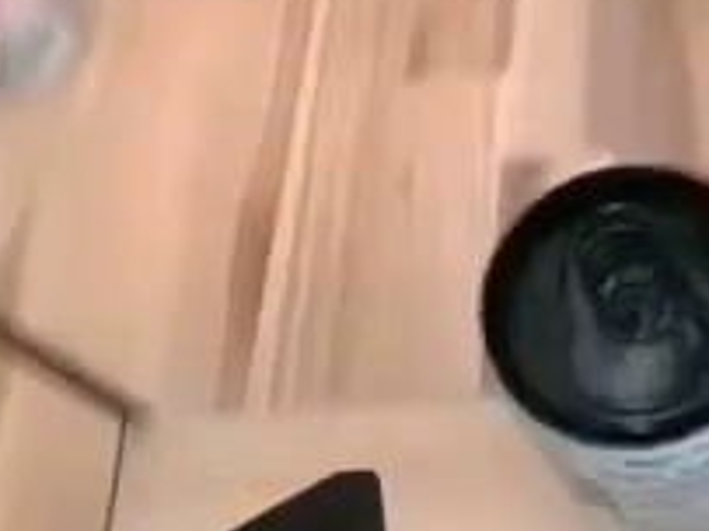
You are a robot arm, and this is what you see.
Compute the depth of the point at [158, 71] in camera coordinates. Give it in cm. Round it.
52
Need the farther of the point at [413, 260] and the point at [595, 469] from the camera.
point at [413, 260]
distance from camera to the point at [445, 368]? Give it in cm. Round it.
42
How far does the point at [445, 368] sit from the point at [158, 71]? Give it in cm. Round it.
19
Report the depth value at the point at [459, 155]. Give it in cm. Round it.
46
Quick one: depth of the point at [330, 330]? Give it in cm. Round it.
44
